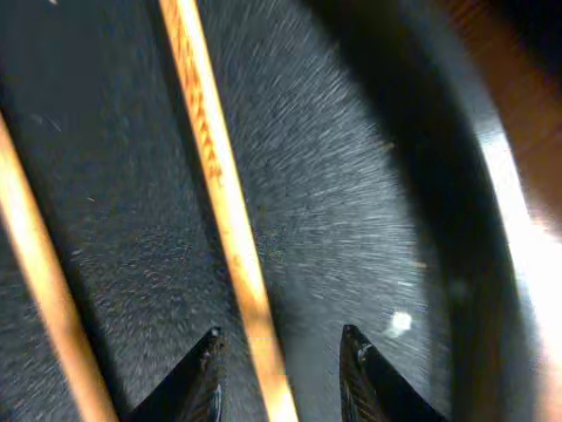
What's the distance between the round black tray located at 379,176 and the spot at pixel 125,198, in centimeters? ~6.7 centimeters
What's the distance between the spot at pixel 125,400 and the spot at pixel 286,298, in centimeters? ~5.4 centimeters
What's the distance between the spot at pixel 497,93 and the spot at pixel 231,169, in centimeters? ~7.6 centimeters
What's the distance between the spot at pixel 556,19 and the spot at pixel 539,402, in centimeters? ~10.2 centimeters
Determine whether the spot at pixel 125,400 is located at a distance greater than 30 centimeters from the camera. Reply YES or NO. NO
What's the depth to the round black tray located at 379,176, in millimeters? ~102 millimeters
